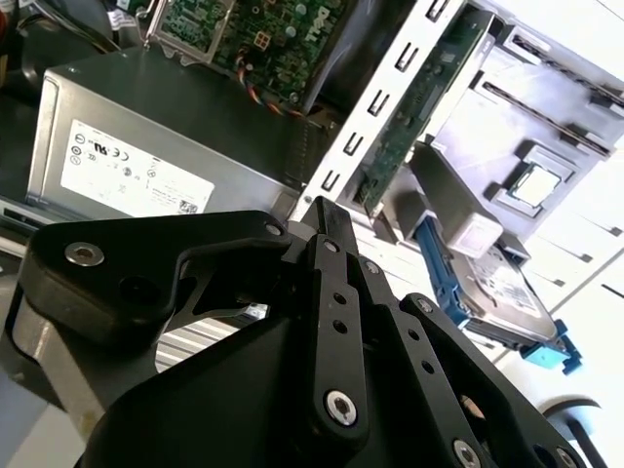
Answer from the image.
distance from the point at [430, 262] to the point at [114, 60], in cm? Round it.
27 cm
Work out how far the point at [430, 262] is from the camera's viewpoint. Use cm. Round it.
32 cm
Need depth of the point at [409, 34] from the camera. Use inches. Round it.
6 in
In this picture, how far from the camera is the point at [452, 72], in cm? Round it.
26 cm
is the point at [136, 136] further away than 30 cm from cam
nope
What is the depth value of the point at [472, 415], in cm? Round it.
9 cm
